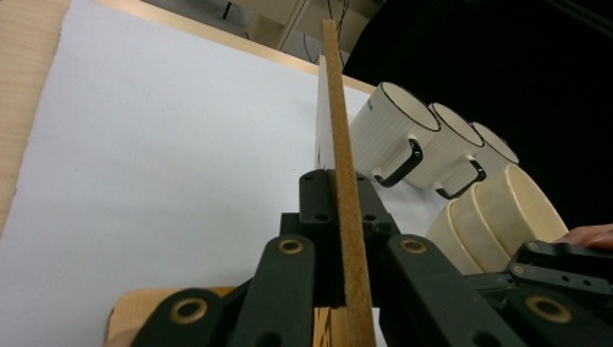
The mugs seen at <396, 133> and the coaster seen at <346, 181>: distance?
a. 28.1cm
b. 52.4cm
a

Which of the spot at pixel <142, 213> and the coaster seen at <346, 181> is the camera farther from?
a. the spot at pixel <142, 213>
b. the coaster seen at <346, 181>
a

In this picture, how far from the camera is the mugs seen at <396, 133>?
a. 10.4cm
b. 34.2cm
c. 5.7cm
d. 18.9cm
b

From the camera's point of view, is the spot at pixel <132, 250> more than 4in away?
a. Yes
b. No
a

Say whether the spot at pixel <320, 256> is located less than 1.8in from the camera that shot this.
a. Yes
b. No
b

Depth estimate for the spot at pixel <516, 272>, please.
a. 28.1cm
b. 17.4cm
b

